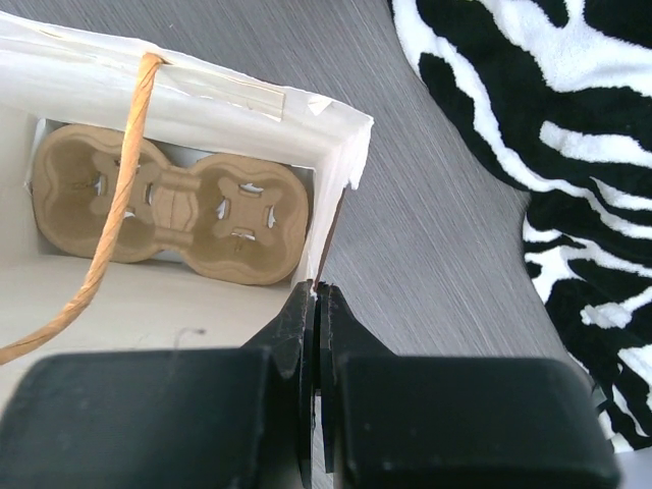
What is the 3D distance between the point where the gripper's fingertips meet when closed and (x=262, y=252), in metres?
0.205

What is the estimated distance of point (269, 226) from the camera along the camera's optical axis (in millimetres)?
348

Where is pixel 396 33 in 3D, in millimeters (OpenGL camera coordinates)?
(67, 205, -385)

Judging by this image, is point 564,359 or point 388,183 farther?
point 564,359

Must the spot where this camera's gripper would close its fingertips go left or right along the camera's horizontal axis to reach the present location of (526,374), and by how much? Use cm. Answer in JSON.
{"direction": "right", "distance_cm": 2.0}

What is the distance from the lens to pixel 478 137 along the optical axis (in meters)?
0.391

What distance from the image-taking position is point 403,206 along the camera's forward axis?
0.413 metres

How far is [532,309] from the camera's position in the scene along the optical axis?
45.7 cm

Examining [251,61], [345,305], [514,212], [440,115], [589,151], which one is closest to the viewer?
[345,305]

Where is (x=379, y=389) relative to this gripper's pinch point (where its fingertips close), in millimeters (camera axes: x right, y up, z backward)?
(7, 6, 116)

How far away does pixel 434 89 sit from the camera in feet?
1.271

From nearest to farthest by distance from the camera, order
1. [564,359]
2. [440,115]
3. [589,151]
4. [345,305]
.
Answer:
[345,305], [589,151], [440,115], [564,359]

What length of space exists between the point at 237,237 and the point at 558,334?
387mm

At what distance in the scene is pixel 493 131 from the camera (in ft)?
1.255

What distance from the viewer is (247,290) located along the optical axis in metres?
0.343

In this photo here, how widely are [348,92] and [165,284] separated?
0.246m

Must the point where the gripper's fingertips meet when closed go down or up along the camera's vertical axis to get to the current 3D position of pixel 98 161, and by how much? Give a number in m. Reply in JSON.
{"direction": "up", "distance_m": 0.084}

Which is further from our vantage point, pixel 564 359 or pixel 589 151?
pixel 564 359

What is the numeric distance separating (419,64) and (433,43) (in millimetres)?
22

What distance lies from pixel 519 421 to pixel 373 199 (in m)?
0.381

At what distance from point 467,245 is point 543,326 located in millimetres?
143

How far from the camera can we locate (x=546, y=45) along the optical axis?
1.010 ft

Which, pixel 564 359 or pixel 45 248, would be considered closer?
pixel 45 248

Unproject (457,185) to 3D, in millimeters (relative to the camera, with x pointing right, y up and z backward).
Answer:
(137, 61, -419)

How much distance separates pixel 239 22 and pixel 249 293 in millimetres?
245

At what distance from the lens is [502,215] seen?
433 millimetres

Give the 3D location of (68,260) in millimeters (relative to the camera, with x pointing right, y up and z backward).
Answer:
(-215, -13, -328)
